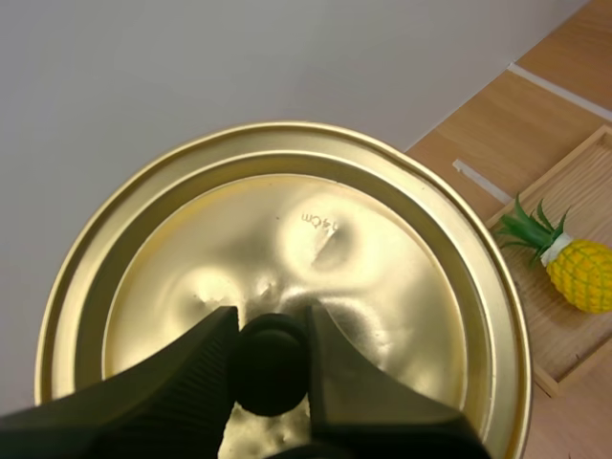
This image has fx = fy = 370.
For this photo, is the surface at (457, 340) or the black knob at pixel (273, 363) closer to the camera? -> The black knob at pixel (273, 363)
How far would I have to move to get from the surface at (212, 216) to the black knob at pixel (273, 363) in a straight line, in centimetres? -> 6.4 cm
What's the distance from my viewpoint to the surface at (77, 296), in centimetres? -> 13.3 cm
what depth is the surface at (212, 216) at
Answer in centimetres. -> 14.5 cm
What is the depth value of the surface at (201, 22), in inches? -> 9.4 in
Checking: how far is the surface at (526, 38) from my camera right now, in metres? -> 0.495 m
